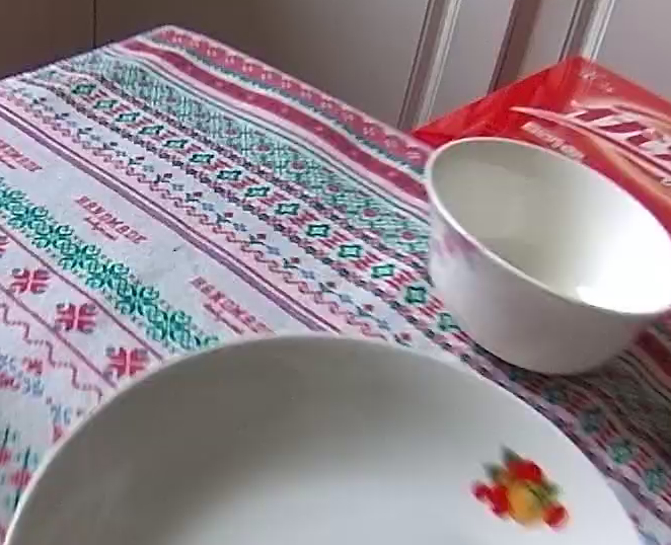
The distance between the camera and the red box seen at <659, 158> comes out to 52.2 cm.
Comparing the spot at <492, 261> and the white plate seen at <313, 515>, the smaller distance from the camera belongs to the white plate seen at <313, 515>.
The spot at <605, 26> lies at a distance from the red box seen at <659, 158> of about 27.2 cm.
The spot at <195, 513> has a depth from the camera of 20.1 cm.
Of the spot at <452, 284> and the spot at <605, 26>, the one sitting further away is the spot at <605, 26>.
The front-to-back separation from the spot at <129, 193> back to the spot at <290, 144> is 5.8 cm.
